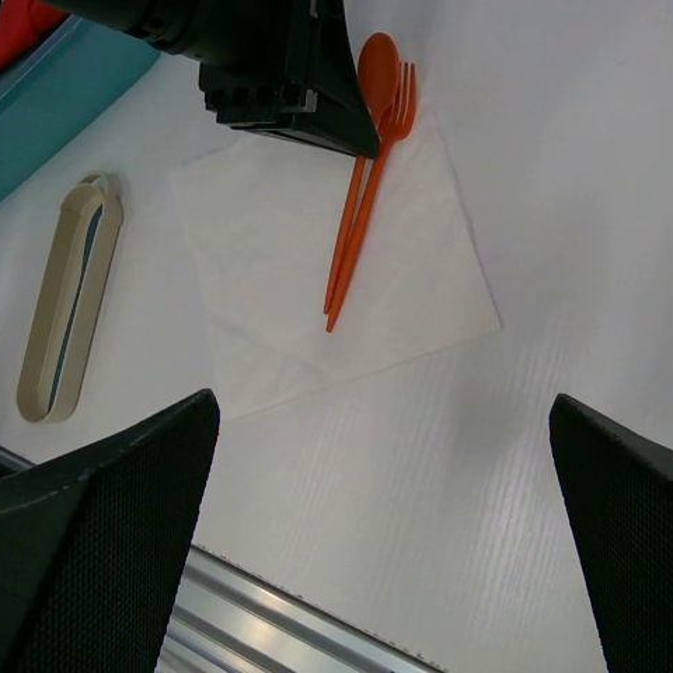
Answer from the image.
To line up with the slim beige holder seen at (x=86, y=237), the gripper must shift left.
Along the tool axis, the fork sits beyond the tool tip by 0.249 m.
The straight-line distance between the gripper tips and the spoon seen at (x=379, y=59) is 0.276 m.
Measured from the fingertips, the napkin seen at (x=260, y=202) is 0.282 m away.
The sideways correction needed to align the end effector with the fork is 0.005 m right.
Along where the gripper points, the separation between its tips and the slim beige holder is 0.268 m.
